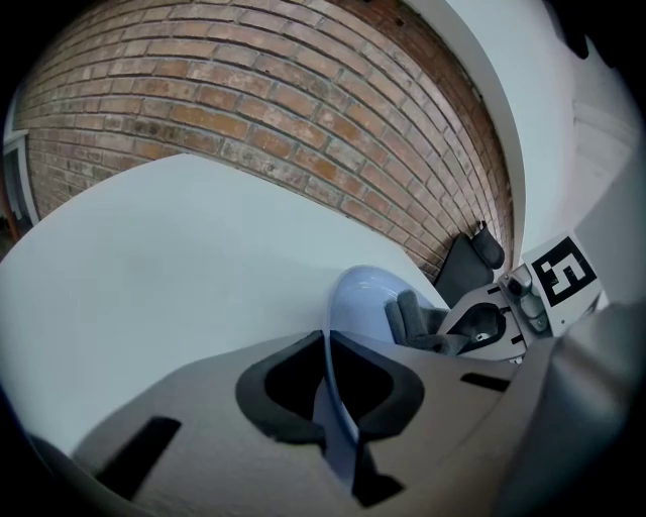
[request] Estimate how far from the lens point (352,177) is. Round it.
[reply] Roughly 42 cm.
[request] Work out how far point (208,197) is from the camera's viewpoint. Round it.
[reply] It's roughly 20 cm from the lens.
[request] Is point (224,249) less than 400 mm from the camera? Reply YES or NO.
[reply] YES
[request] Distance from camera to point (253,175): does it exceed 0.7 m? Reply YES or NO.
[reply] NO
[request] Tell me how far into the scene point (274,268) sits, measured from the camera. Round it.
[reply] Point (274,268) sits about 18 cm away.
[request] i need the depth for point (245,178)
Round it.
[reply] Roughly 33 cm from the viewpoint.
